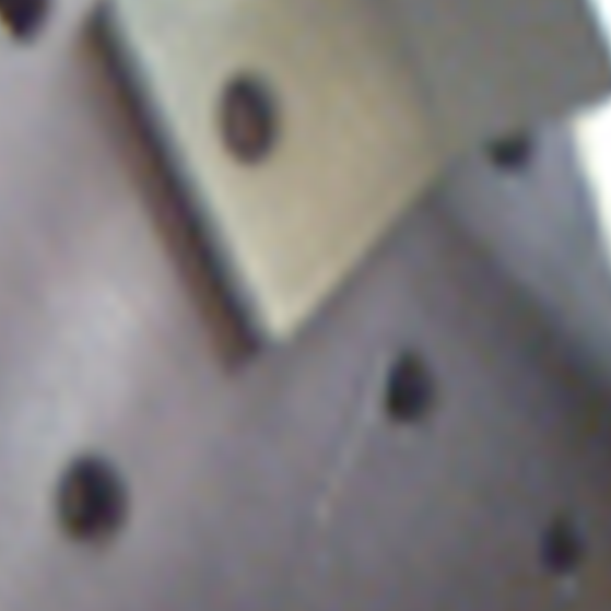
Which is nearer in depth, point (464, 170) or point (41, 334)?

Point (41, 334)

How far is point (99, 193) located from point (393, 569)?

1.6 inches

How far apart are point (229, 193) and point (464, 170) in real space, point to point?

1.2 inches

